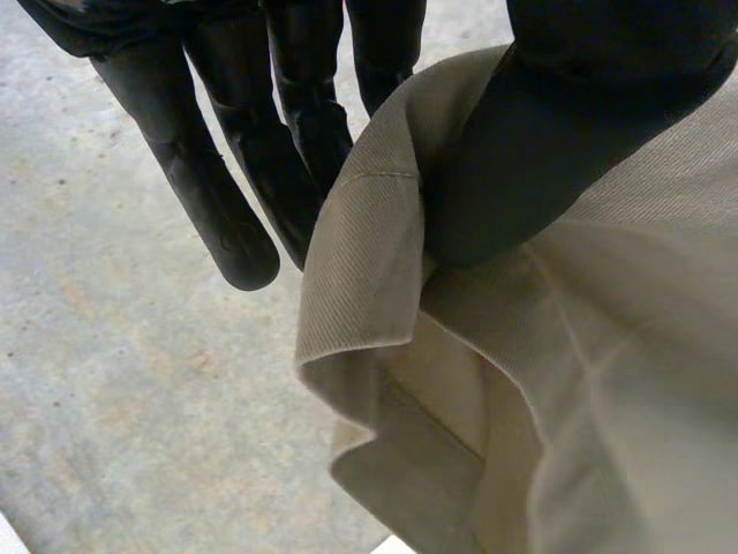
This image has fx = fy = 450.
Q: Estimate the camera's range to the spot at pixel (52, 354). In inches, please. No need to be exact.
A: ~25 inches
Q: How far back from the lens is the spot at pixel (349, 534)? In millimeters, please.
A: ~715 millimeters
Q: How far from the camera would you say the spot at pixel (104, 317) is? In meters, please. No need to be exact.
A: ~0.66 meters
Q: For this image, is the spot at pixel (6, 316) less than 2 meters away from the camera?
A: Yes
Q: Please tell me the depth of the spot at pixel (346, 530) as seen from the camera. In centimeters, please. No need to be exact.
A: ~72 centimeters
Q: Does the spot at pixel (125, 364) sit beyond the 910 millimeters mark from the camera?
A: No
